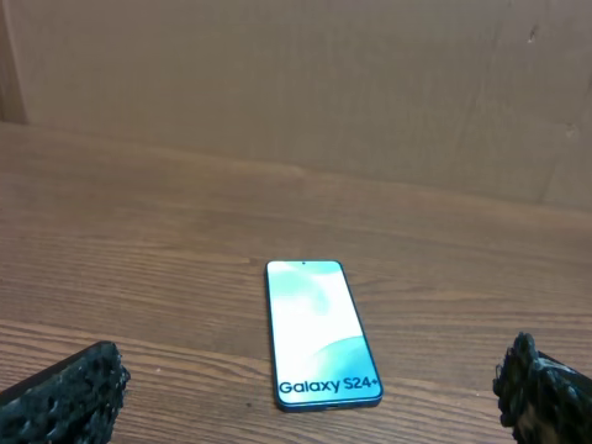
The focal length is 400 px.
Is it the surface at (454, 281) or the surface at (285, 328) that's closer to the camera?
The surface at (285, 328).
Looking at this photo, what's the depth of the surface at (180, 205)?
48.6 centimeters.
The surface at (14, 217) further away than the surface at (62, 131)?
No.
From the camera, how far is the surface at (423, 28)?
51.1 centimeters.
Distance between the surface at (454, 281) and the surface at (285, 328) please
19.2 centimeters.
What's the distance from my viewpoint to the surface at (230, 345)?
31.0 centimeters.
